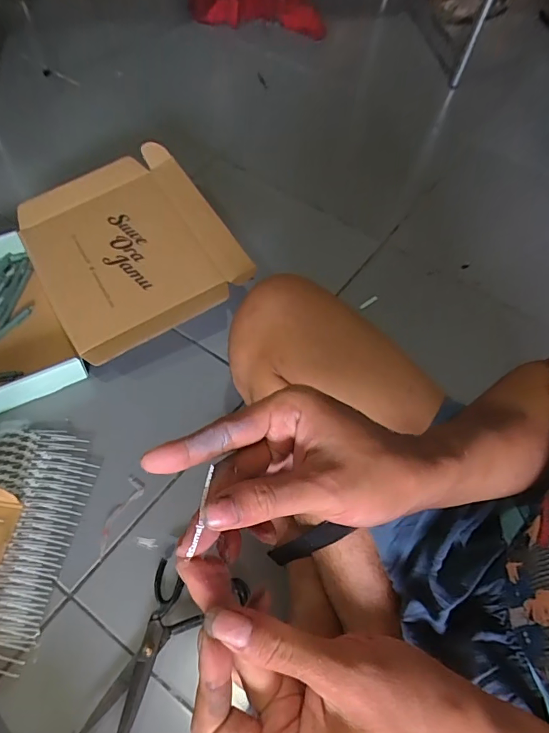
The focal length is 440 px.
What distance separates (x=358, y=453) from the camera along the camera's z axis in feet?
0.726

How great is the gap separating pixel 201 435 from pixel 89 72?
3.938 feet

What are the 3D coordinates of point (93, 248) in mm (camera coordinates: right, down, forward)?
(-304, -184, 744)

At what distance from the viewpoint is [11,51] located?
112.6 cm

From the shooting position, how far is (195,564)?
7.69 inches

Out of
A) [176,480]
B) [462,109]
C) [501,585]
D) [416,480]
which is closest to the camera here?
[416,480]

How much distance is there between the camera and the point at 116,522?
546 millimetres

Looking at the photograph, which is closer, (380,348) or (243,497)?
(243,497)

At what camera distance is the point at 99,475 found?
0.585 meters

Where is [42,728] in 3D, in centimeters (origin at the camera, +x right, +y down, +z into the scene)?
(-26.2, 40.8, 40.9)

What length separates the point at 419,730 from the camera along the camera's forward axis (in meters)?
0.162

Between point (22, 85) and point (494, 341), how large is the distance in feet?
4.068

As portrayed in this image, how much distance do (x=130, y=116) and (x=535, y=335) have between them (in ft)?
3.576

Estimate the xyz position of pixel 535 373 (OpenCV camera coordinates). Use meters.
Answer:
(0.207, 0.012, 0.380)

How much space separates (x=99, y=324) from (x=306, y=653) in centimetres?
60.3

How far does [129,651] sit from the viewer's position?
45.8 cm

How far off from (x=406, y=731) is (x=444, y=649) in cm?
24.5

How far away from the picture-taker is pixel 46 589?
0.491 m

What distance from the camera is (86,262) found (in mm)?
735

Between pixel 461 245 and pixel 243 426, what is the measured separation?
2.762ft

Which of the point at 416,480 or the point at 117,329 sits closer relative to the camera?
the point at 416,480

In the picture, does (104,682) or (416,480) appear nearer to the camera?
(416,480)

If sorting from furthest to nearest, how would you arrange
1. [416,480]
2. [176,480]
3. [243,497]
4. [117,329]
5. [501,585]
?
[117,329]
[176,480]
[501,585]
[416,480]
[243,497]
